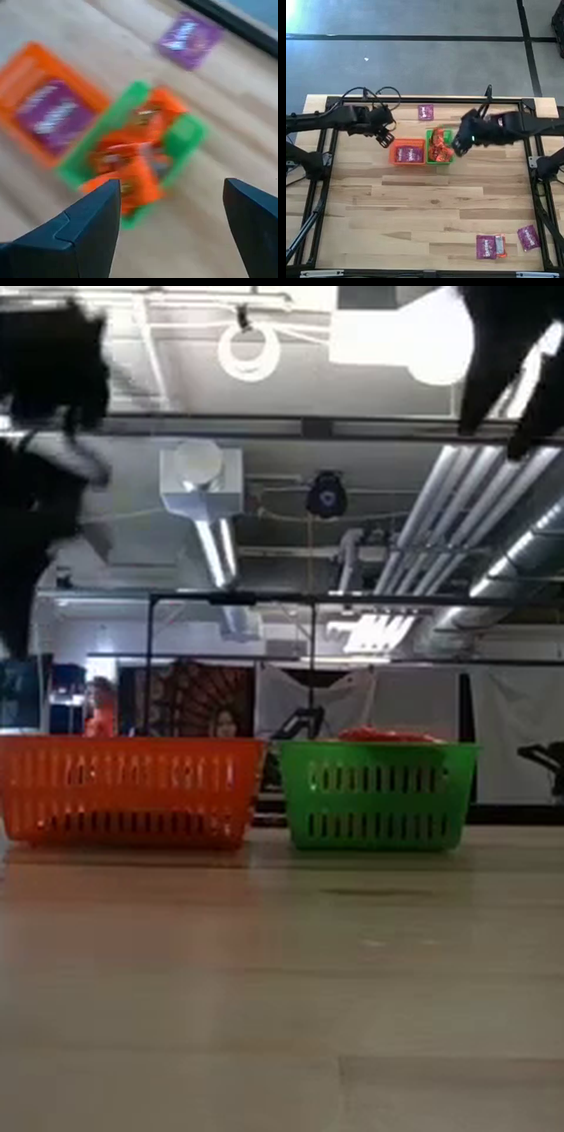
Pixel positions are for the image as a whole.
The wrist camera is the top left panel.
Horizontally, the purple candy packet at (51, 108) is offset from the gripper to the left.
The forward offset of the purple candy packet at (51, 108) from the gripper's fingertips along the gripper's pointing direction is 262 millimetres.
